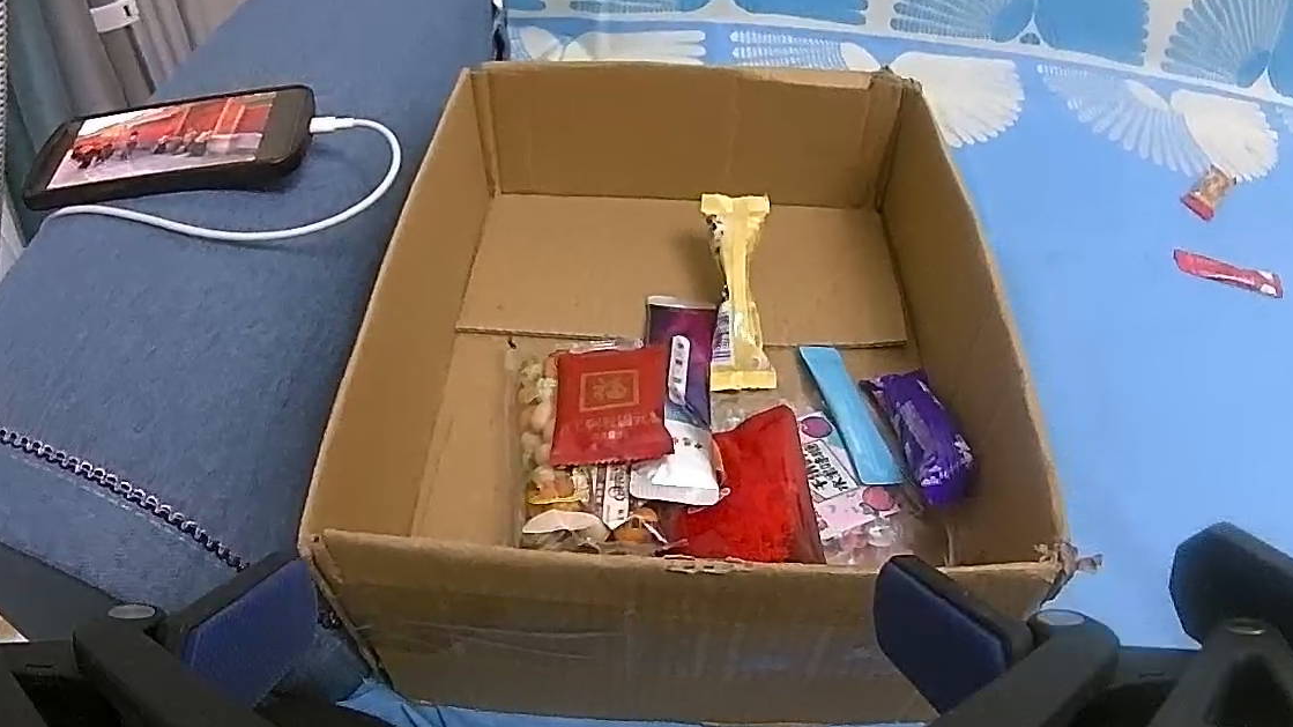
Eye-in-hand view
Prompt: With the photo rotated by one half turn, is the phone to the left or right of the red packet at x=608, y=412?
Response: Right

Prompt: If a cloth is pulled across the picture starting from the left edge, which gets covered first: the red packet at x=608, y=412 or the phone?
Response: The phone

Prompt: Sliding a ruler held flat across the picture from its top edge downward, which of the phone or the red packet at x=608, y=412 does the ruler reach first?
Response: The phone

